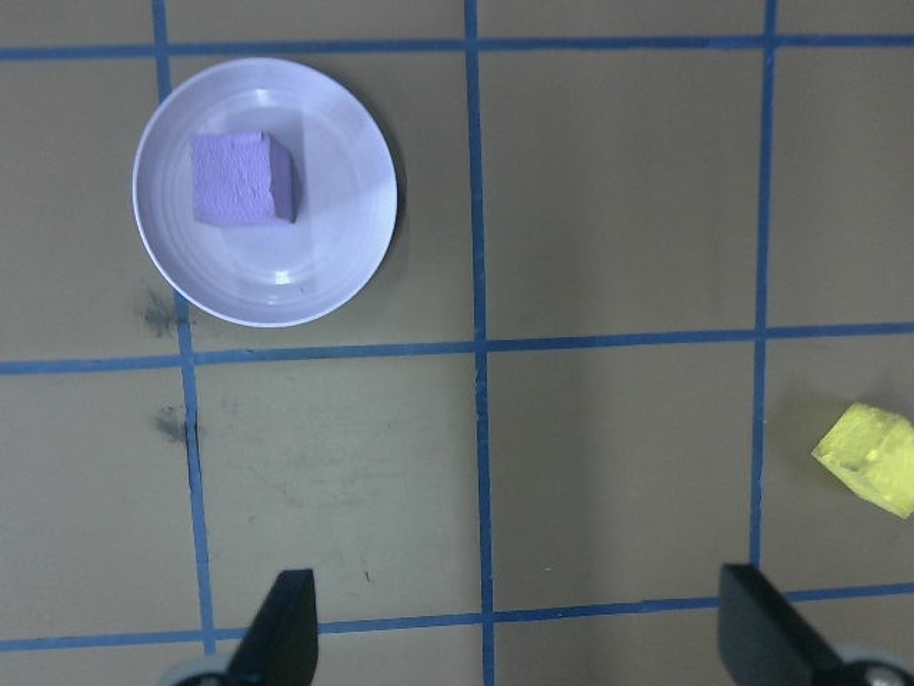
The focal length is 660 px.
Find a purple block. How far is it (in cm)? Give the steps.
Location: (243, 170)
Opposite edges: (193, 180), (292, 177)
Size in the image = sqrt((292 - 193)^2 + (180 - 177)^2) = 99 px
Actual size ≈ 7.3 cm
Depth = focal length * actual size / size in the image = 660 * 7.3 / 99 = 48.7 cm
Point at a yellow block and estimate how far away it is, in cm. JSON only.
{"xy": [867, 449], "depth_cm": 52.7}
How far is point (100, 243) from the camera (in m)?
0.525
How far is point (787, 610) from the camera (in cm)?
12.3
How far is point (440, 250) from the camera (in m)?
0.542
